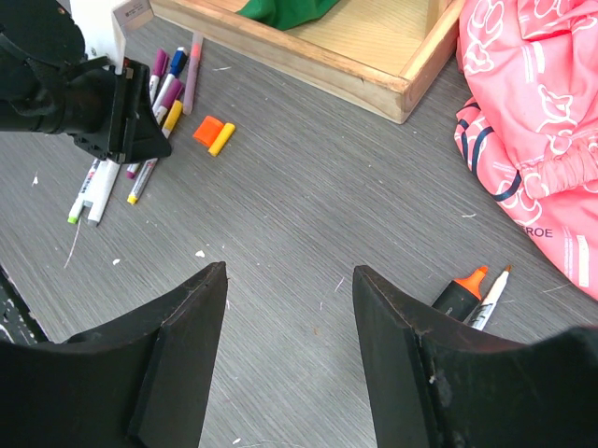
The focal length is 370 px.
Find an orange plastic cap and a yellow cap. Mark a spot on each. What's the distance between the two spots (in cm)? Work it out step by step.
Orange plastic cap: at (206, 134), depth ≈ 42.6 cm
Yellow cap: at (177, 107), depth ≈ 45.3 cm
Gap in the image plane ≈ 5.9 cm
Depth gap = 45.3 - 42.6 = 2.7 cm
Total distance = √(gap in the image plane² + depth gap²) = √(5.9² + 2.7²) = 6.5 cm
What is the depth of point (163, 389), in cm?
8.0
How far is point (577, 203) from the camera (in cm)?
29.1
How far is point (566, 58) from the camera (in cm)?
29.2
